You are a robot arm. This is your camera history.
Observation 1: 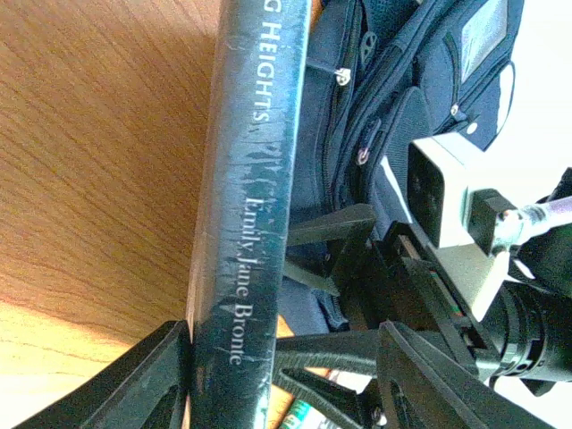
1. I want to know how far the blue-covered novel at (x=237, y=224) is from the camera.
70 millimetres
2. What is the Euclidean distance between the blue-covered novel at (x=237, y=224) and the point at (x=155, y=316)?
145 millimetres
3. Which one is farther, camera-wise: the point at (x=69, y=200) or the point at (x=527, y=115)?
the point at (x=527, y=115)
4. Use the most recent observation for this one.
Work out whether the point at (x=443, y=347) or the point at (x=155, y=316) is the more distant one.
the point at (x=155, y=316)
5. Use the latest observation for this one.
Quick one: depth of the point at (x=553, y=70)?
508 millimetres
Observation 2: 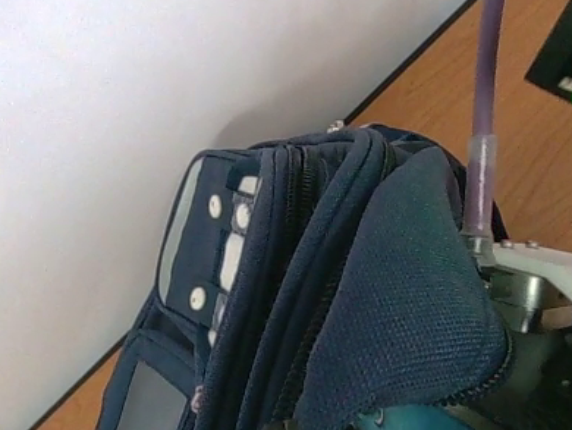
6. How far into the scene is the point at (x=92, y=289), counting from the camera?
567 millimetres
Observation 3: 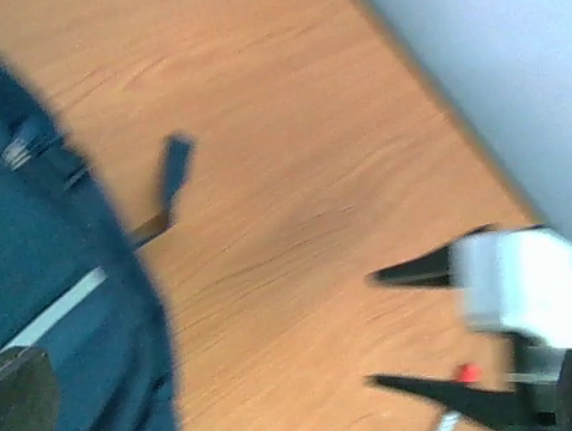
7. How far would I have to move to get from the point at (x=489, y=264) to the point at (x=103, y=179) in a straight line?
352 millimetres
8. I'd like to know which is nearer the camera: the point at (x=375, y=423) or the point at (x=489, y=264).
the point at (x=489, y=264)
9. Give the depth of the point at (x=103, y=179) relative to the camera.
477 millimetres
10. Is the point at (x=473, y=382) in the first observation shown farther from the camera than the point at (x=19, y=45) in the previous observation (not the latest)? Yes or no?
no
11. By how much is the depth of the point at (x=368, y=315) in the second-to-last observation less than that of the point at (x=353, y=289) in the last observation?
433 millimetres
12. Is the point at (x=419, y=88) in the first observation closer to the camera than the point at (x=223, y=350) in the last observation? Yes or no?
yes
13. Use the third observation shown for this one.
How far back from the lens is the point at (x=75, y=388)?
325 millimetres
